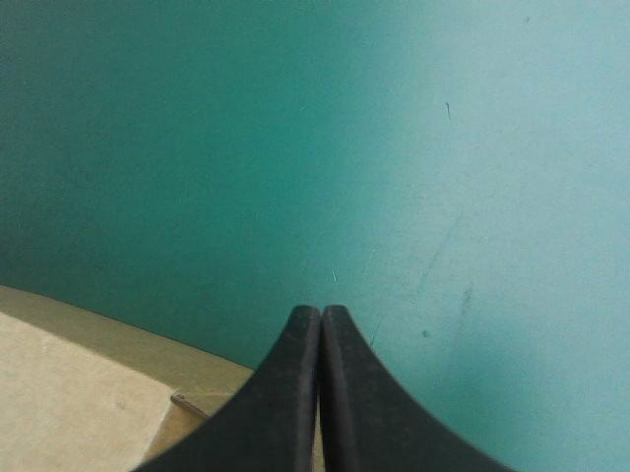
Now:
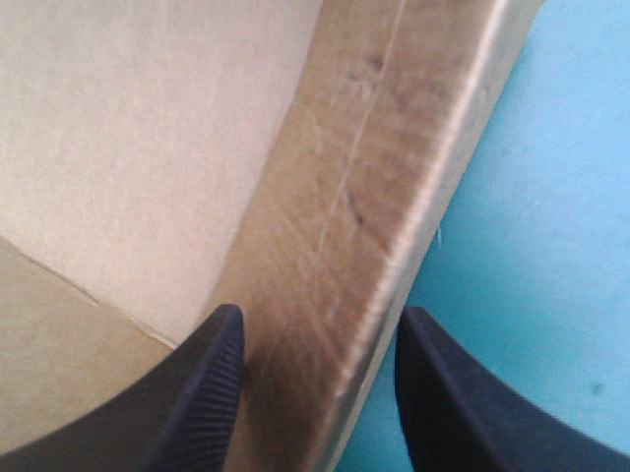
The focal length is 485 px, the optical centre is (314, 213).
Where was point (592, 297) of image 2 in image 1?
[415, 291]
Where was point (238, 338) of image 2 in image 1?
on the gripper
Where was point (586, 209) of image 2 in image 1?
[401, 250]
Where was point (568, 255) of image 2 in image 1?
[399, 273]
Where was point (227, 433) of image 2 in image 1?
on the gripper
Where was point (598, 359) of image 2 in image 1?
[426, 321]
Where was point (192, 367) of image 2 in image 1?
on the gripper
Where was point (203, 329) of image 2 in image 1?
on the gripper
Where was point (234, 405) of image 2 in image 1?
on the gripper
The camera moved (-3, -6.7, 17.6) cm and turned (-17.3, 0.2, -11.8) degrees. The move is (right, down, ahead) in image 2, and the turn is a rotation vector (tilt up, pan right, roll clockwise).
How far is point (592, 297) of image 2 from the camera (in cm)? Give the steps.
Same point in image 1: (415, 291)
Lens distortion: small
Corrected for the turn = (415, 291) rotated by (17.3, -0.2, 11.8) degrees = (409, 163)
Parallax in x = 409 − 592 = -183 px
Pixels from centre = 409 − 314 = 95 px
Depth = (focal length × move right − pixels from centre × move ahead) ÷ parallax = (485 × (-3) − 95 × 17.6) ÷ (-183) = (-1455 − 1672) ÷ (-183) = -3127 ÷ (-183) = 17.1 cm
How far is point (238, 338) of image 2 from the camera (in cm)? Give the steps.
Same point in image 1: it moves with the camera, so can't triangulate
Estimated depth ≈ 11.3 cm
